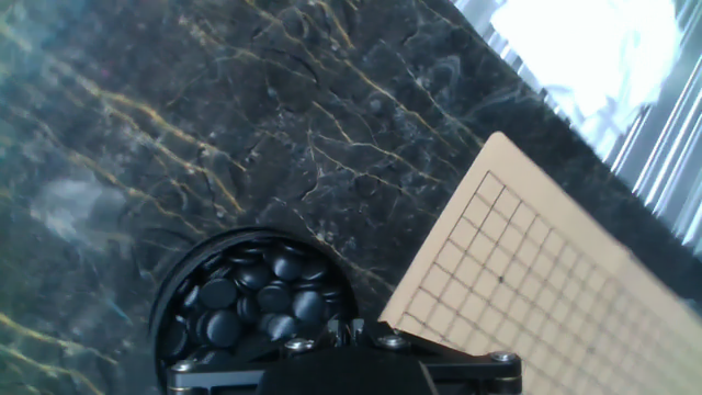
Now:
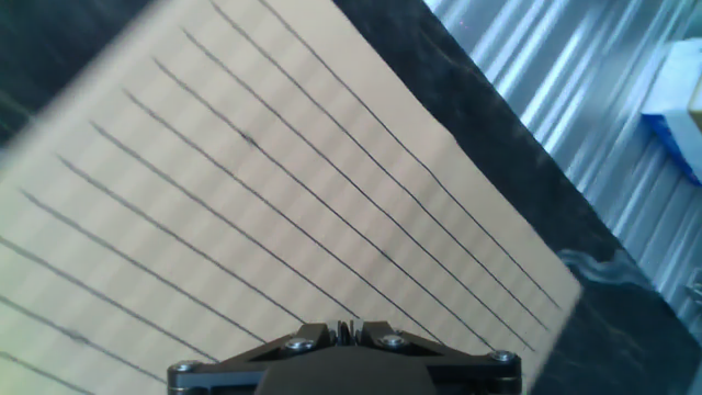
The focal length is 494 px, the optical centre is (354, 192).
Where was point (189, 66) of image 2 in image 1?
[467, 239]
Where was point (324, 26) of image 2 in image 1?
[540, 193]
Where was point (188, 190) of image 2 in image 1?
[470, 320]
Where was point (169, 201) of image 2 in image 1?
[461, 329]
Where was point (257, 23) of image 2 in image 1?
[501, 201]
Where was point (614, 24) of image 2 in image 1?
out of view
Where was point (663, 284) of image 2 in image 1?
out of view
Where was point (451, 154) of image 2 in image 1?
[629, 263]
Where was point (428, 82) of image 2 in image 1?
[609, 214]
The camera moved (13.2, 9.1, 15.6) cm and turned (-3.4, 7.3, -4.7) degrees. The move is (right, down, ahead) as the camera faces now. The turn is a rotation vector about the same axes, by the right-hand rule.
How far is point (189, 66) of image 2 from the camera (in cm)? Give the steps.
Same point in image 1: (467, 239)
Lens distortion: small
Corrected for the turn = (467, 239) rotated by (3.4, -7.3, 4.7) degrees = (399, 215)
Parallax in x = 399 - 189 = 210 px
Pixels from centre = 399 - 354 = 45 px
Depth = (focal length × move right - pixels from centre × move ahead) / parallax = (494 × 13.2 - 45 × 15.6) / 210 = (6520.8 - 702) / 210 = 5818.8 / 210 = 27.7 cm
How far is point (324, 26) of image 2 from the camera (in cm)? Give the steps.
Same point in image 1: (540, 193)
Lens distortion: small
Corrected for the turn = (540, 193) rotated by (3.4, -7.3, 4.7) degrees = (472, 176)
Parallax in y = 176 - 26 = 150 px
Pixels from centre = 176 - 192 = -16 px
Depth = (focal length × move down - pixels from centre × move ahead) / parallax = (494 × 9.1 - (-16) × 15.6) / 150 = (4495.4 - (-249.6)) / 150 = 4745 / 150 = 31.6 cm
